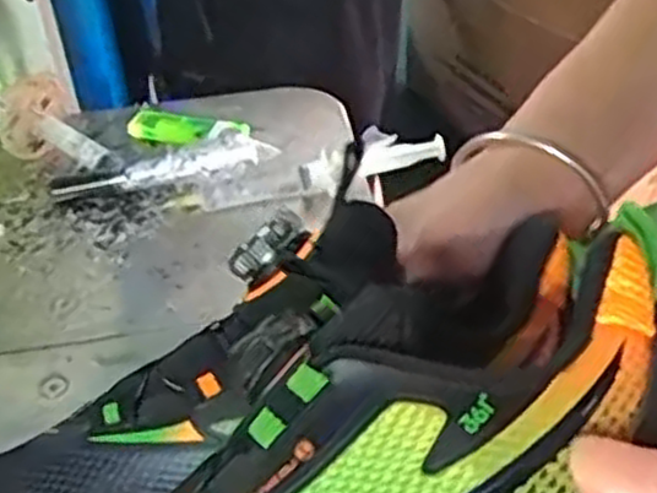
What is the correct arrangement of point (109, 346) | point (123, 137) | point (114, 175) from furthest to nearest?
1. point (123, 137)
2. point (114, 175)
3. point (109, 346)

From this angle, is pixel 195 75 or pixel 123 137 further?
pixel 195 75

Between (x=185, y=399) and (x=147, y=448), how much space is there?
0.059ft

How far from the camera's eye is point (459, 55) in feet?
5.384

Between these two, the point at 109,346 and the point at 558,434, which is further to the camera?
the point at 109,346

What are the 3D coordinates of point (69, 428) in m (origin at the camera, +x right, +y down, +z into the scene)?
(-0.080, 0.056, 0.276)

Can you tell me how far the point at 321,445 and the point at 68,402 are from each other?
0.906 ft

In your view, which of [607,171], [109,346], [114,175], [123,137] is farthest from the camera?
[123,137]

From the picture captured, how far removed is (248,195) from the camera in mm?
546

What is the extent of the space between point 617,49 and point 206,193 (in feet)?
0.899

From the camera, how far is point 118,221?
0.539 meters

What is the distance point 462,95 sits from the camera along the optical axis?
165.1 cm

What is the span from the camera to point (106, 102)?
2.348 feet

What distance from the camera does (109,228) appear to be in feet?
1.753

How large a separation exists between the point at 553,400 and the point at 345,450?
4.5 cm

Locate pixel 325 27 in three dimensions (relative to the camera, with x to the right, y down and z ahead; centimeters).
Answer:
(-0.3, -17.4, 73.0)

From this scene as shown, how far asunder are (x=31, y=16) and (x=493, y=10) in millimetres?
1172

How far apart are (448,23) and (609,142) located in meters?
1.338

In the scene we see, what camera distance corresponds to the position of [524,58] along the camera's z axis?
165.5 centimetres

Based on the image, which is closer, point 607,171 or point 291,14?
point 607,171

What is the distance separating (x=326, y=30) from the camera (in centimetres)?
73.1

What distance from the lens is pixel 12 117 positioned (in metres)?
0.567

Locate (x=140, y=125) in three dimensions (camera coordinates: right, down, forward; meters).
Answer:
(-0.126, -0.081, 0.608)
